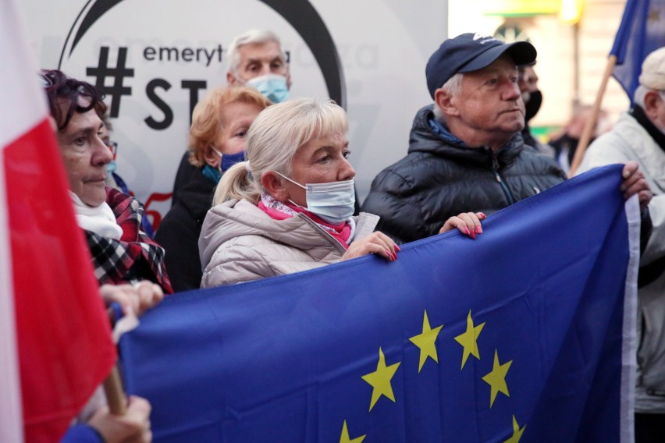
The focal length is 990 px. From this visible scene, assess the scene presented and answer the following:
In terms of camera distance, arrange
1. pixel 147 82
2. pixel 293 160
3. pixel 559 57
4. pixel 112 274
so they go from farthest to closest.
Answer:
pixel 559 57, pixel 147 82, pixel 293 160, pixel 112 274

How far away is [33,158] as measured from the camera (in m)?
1.72

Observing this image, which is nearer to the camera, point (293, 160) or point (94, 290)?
point (94, 290)

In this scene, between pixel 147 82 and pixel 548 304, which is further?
pixel 147 82

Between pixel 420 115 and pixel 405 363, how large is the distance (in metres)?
1.36

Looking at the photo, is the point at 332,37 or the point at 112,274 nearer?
the point at 112,274

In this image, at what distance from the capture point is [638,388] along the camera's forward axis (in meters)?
3.95

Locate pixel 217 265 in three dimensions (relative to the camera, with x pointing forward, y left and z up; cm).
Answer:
(296, 34, -13)

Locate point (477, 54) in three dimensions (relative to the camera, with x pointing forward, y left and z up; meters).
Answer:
(3.85, -0.56, 0.65)

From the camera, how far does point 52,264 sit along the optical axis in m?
1.74

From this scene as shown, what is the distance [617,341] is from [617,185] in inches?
22.8

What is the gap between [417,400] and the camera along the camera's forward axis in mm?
2869

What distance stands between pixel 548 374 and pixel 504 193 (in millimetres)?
756

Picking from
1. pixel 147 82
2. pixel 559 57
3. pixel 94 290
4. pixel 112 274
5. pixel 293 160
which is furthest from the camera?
pixel 559 57

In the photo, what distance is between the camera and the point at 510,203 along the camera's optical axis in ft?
12.4

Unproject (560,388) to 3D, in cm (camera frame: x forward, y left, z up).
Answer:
(344, -79, -58)

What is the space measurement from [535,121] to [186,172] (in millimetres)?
13470

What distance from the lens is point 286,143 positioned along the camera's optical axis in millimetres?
3135

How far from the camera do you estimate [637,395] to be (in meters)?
3.96

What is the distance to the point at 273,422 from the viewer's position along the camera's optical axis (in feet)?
8.05

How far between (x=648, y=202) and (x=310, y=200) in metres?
1.44

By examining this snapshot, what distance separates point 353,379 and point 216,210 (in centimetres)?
76

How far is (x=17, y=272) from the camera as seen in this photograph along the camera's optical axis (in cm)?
171
